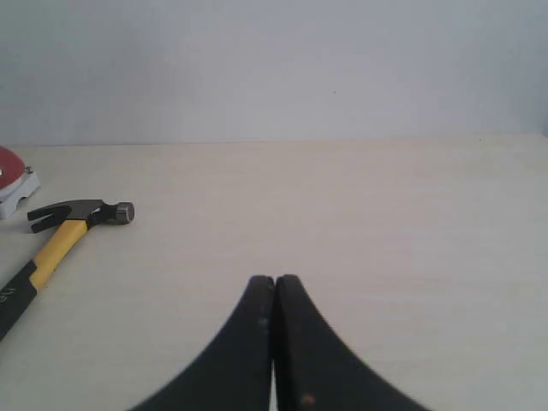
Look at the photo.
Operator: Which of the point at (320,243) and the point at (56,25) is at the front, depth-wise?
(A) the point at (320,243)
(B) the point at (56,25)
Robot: (A)
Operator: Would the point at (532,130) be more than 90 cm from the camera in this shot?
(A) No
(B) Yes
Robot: (A)
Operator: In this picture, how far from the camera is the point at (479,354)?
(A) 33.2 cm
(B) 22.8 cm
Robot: (A)
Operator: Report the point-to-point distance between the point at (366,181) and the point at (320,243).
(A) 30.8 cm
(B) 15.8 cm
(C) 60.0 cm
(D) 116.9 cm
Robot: (B)
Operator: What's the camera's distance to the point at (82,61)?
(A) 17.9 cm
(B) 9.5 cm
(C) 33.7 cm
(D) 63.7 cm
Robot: (D)
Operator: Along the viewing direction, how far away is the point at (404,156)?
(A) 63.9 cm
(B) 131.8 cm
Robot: (A)
